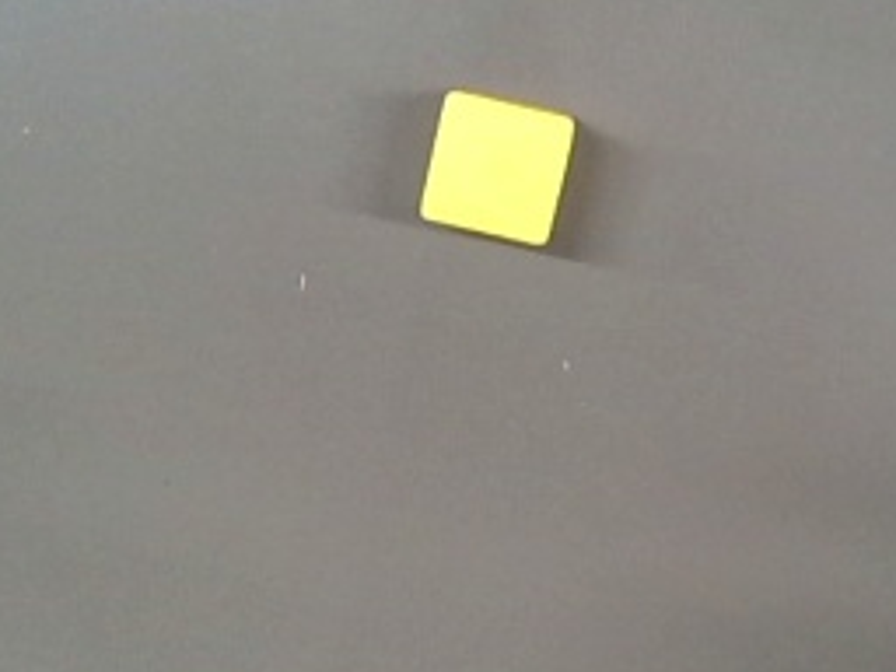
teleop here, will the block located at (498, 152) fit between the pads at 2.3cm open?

Nope.

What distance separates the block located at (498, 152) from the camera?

50.9cm.

